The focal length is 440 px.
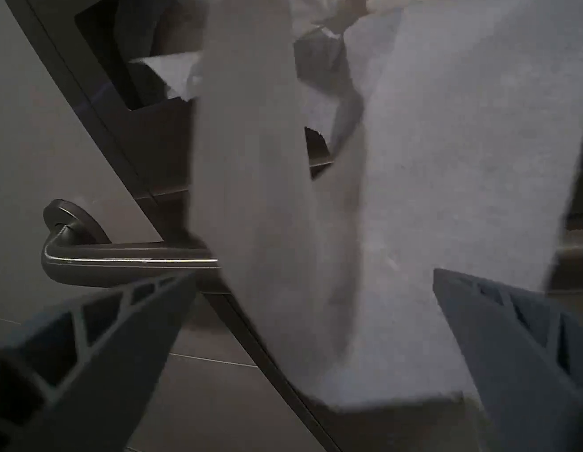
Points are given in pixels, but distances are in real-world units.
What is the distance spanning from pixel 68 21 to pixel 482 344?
313 mm

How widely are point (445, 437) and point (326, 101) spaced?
0.41 meters

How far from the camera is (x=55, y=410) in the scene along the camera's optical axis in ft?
0.23

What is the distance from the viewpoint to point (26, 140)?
0.40m

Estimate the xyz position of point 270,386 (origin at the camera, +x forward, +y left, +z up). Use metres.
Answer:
(0.560, 0.028, -0.202)

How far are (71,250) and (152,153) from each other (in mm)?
143

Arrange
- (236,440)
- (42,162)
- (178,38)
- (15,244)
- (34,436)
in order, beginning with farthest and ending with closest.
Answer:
1. (236,440)
2. (15,244)
3. (42,162)
4. (178,38)
5. (34,436)

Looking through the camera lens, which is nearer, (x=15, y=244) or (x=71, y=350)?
(x=71, y=350)

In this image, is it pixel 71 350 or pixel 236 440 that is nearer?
pixel 71 350

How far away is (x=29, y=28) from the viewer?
291 millimetres

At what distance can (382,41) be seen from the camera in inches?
7.98

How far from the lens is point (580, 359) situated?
0.08 metres

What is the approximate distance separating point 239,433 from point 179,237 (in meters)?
0.49

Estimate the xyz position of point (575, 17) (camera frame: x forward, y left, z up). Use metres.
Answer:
(0.160, -0.123, 0.088)

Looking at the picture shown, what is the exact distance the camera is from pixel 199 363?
59.8 cm

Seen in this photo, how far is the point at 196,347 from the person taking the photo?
1.864ft

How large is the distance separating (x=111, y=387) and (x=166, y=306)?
0.078 ft

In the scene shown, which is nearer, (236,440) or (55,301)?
(55,301)

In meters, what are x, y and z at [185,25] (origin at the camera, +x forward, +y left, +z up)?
(0.269, 0.072, 0.131)

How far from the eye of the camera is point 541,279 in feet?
0.62

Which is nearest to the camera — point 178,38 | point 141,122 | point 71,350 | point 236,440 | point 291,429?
point 71,350

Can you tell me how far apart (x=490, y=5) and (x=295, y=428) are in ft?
1.99

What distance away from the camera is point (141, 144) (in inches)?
13.12
